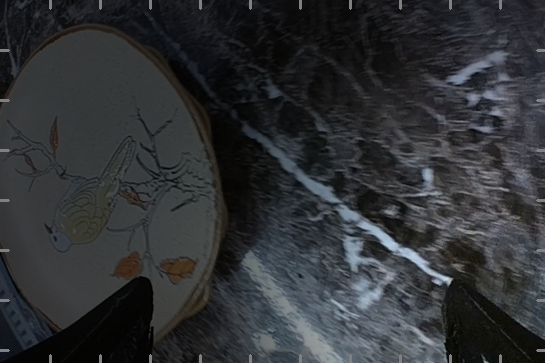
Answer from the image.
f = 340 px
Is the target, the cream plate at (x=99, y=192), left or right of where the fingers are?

Easy: left.

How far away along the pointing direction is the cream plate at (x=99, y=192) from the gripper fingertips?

The cream plate at (x=99, y=192): 79 millimetres.

